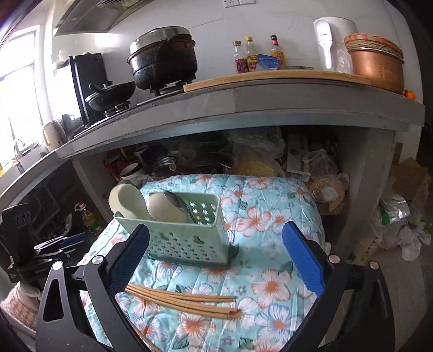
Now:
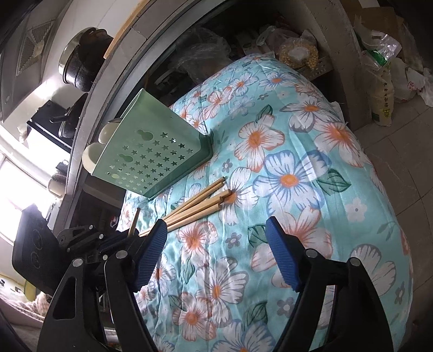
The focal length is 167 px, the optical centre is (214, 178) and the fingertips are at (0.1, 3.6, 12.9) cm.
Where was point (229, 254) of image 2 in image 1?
[222, 347]
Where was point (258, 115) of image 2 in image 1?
[282, 267]
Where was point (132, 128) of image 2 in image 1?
[192, 232]
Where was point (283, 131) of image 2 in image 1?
[291, 292]
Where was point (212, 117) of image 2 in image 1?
[244, 236]
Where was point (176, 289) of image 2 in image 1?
[163, 348]
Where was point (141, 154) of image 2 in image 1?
[179, 243]
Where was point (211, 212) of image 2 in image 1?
[217, 316]
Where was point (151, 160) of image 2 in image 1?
[183, 249]
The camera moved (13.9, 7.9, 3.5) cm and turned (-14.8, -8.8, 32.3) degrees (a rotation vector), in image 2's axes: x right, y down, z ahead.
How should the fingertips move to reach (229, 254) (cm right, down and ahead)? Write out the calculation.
In image 1: (222, 347)
Lens distortion: too large to triangulate
Estimated depth ≈ 15.3 cm
Right of the camera ≈ 1.5 cm
Down from the camera ≈ 7.5 cm
Offset = (right, down, depth) - fingertips = (1.5, 7.5, 15.3) - (0.1, 3.6, 12.9) = (1.4, 3.9, 2.4) cm
Would closing now pinch that exact spot? no
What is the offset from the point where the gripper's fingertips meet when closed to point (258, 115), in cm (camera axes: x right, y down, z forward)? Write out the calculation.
In image 1: (282, 267)
Lens distortion: too large to triangulate
Estimated depth ≈ 19.9 cm
Right of the camera ≈ 5.7 cm
Down from the camera ≈ -8.2 cm
Offset = (right, down, depth) - fingertips = (5.7, -8.2, 19.9) - (0.1, 3.6, 12.9) = (5.6, -11.8, 7.0) cm
Would closing now pinch that exact spot? no
